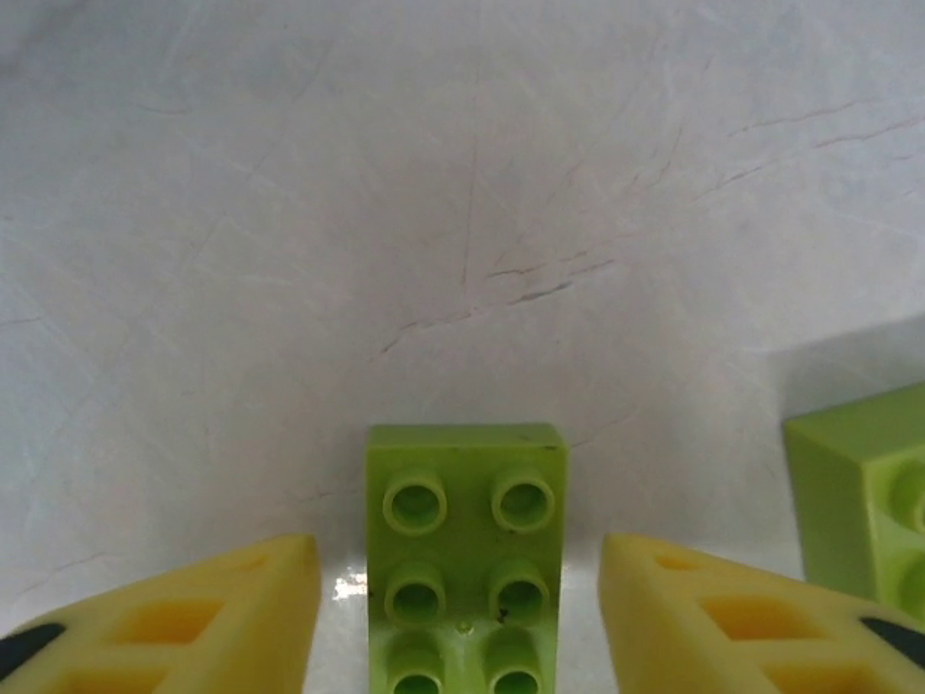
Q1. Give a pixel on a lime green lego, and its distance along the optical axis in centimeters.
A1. [463, 557], 8.9 centimeters

